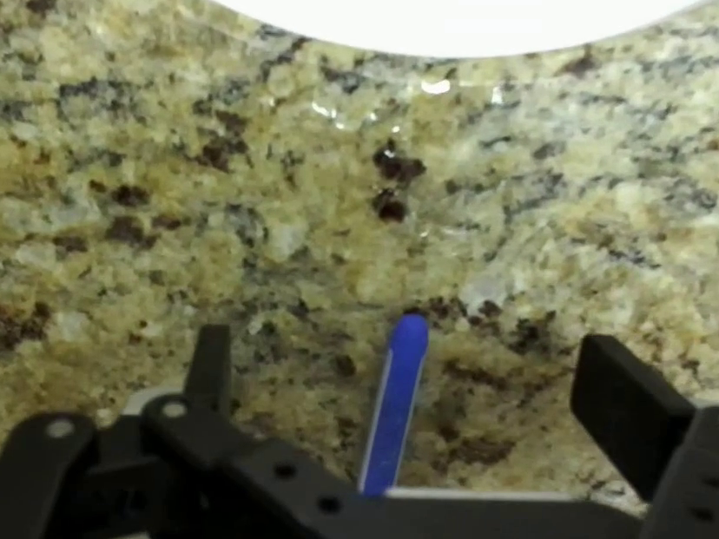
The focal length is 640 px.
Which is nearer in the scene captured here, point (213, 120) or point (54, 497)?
point (54, 497)

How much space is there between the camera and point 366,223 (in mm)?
172

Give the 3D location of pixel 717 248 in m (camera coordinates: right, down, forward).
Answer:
(0.095, -0.005, 0.183)

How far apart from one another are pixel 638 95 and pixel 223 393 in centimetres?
12.8

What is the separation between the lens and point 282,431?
0.186 meters

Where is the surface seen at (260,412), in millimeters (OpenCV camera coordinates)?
(-29, 42, 185)

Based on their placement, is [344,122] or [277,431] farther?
[277,431]

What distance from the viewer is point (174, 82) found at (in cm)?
16.0

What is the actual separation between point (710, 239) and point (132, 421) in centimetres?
15.6

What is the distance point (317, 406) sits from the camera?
0.185m

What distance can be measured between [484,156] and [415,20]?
39 millimetres

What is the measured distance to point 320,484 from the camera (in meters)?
0.088

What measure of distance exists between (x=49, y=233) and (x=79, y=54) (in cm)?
4.8

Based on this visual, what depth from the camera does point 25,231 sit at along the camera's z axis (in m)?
0.167

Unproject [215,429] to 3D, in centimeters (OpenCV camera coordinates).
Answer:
(-2.5, 2.7, 10.7)

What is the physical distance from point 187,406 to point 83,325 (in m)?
0.078

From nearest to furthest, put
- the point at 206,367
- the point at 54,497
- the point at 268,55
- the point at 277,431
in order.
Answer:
the point at 54,497 → the point at 206,367 → the point at 268,55 → the point at 277,431

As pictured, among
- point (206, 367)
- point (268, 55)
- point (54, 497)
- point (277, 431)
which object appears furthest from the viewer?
point (277, 431)

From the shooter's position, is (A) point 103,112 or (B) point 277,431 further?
(B) point 277,431

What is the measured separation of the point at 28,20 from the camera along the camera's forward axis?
0.503 feet

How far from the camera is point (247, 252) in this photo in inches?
6.77

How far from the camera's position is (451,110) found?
0.550ft

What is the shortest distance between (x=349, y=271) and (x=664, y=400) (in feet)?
0.262
